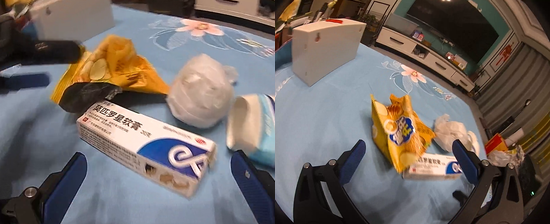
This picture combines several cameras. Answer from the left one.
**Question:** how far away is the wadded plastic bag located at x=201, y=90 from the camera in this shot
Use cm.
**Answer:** It's about 14.9 centimetres away.

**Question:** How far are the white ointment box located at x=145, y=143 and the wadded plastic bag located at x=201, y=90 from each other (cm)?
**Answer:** It's about 6.6 centimetres.

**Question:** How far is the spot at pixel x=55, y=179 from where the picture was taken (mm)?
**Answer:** It's 83 millimetres away.

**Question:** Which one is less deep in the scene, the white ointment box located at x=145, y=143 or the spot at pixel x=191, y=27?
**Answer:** The white ointment box located at x=145, y=143, by the look of it.

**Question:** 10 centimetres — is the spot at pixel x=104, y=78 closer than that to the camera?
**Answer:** no

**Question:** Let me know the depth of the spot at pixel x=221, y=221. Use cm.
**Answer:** It's 11.5 centimetres away.

